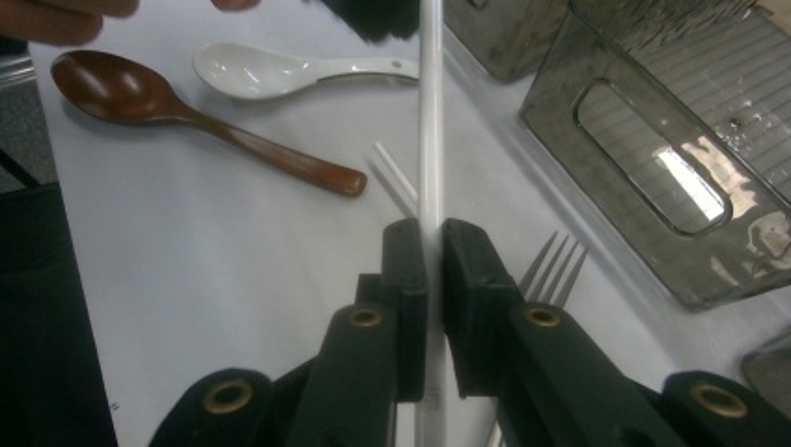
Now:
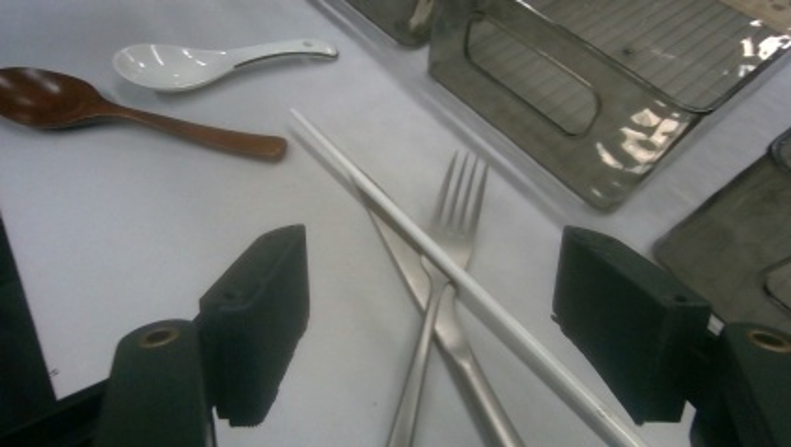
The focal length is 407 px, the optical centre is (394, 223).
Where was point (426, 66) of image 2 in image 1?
[518, 108]
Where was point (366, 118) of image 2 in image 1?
[450, 160]
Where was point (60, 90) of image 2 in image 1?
[136, 83]
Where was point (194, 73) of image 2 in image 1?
[274, 82]
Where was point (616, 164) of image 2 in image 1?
[728, 278]
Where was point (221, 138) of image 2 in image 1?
[298, 164]
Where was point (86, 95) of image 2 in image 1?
[162, 94]
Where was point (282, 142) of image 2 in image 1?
[362, 177]
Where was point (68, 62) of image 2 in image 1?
[141, 47]
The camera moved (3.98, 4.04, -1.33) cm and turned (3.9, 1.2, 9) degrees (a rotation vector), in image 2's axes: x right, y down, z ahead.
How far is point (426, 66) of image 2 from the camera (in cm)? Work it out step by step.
In image 1: (518, 108)
Lens distortion: small
Corrected for the turn = (518, 108) rotated by (-3.9, -1.2, -9) degrees = (490, 121)
Shift in x = 490 − 426 = 64 px
Pixels from centre = 490 − 394 = 96 px
Depth = (focal length × move right − pixels from centre × move ahead) ÷ shift = (407 × 3.98 − 96 × (-1.33)) ÷ 64 = (1619.86 − (-127.68)) ÷ 64 = 1747.54 ÷ 64 = 27.3 cm
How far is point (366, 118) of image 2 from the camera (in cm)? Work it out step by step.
In image 1: (450, 160)
Lens distortion: small
Corrected for the turn = (450, 160) rotated by (-3.9, -1.2, -9) degrees = (433, 181)
Shift in x = 433 − 366 = 67 px
Pixels from centre = 433 − 394 = 39 px
Depth = (focal length × move right − pixels from centre × move ahead) ÷ shift = (407 × 3.98 − 39 × (-1.33)) ÷ 67 = (1619.86 − (-51.87)) ÷ 67 = 1671.73 ÷ 67 = 25.0 cm
